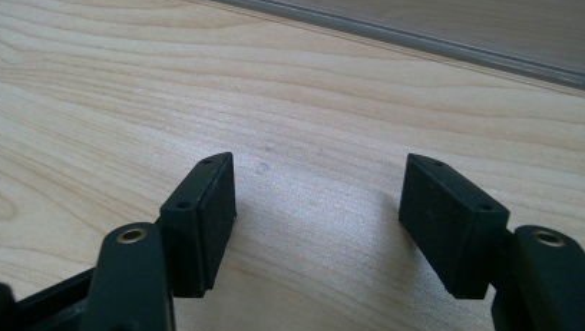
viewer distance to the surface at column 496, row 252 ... 7 centimetres
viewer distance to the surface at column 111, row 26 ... 16 centimetres
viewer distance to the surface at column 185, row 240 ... 7 centimetres
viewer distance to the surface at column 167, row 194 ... 11 centimetres
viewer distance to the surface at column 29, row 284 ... 10 centimetres
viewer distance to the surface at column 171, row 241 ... 7 centimetres
